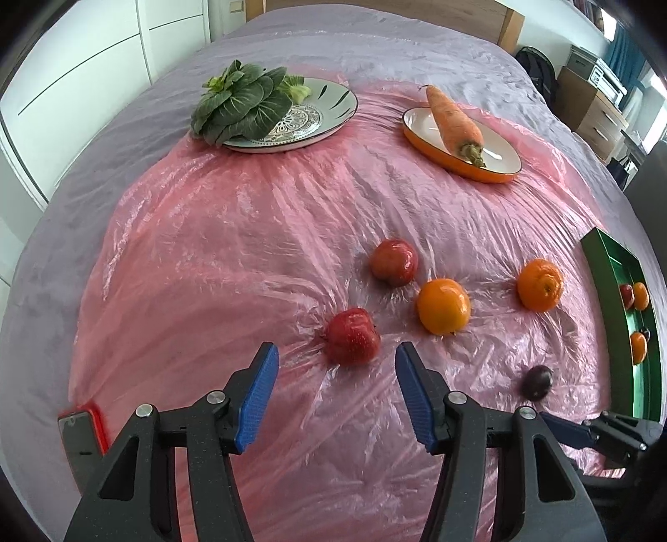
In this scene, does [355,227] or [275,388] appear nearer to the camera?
[275,388]

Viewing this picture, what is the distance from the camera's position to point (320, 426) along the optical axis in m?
0.125

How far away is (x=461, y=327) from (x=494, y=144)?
0.303 metres

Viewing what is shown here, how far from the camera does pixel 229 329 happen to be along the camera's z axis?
14.0 centimetres

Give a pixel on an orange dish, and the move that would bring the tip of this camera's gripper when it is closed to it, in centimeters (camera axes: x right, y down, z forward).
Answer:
(454, 160), offset (12.9, -16.5, 10.2)

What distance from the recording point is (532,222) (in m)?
0.213

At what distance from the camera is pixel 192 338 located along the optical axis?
13.4 centimetres

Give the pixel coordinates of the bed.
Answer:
(375, 42)

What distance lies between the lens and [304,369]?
139 millimetres

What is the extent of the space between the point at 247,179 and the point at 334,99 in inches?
8.00

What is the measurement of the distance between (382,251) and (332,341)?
0.225ft

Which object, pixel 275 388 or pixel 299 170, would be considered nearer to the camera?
pixel 275 388

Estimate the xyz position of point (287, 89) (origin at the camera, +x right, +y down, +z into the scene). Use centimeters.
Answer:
(-7.2, -28.9, 30.0)

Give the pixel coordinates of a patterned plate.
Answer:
(329,109)

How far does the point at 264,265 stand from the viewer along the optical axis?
0.161 m

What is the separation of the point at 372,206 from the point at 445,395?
0.158 m

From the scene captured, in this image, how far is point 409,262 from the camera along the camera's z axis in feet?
0.543

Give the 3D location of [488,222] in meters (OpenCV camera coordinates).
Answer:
(0.143, -0.055, 0.203)

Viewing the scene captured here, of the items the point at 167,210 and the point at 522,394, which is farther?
the point at 167,210

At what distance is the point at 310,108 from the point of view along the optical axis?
0.299 m
